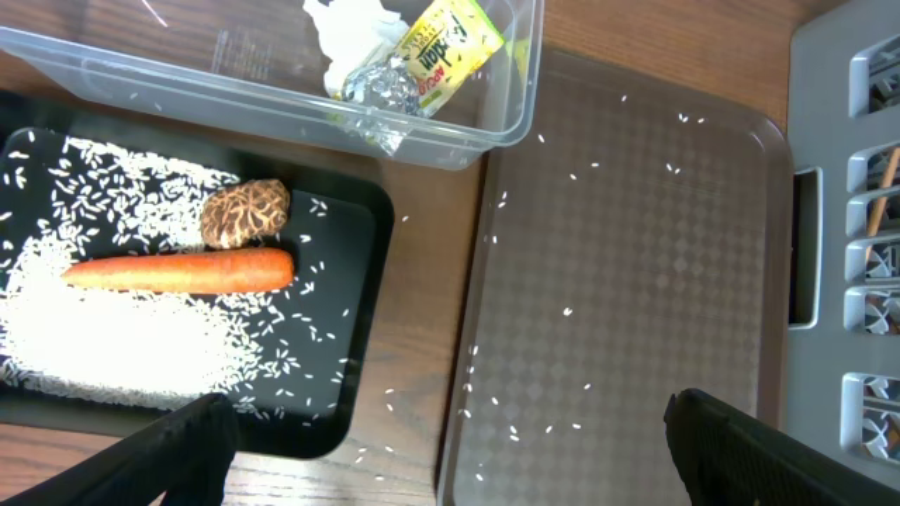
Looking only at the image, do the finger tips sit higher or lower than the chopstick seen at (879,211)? lower
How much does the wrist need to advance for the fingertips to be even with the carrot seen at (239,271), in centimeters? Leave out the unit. 19.3
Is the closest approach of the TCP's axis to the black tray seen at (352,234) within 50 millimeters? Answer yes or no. no
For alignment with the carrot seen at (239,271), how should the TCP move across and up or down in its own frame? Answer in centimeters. left: 14.1, then down: 7.1
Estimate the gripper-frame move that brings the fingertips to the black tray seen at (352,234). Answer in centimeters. left: 7.5, then down: 6.4, then forward: 24.1
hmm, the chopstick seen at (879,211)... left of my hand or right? right
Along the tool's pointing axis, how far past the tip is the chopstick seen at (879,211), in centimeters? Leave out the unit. 27.6
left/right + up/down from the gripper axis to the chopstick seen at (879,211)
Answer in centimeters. right: 34.6, then down: 5.9
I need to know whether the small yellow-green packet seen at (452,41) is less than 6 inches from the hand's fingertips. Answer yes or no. no
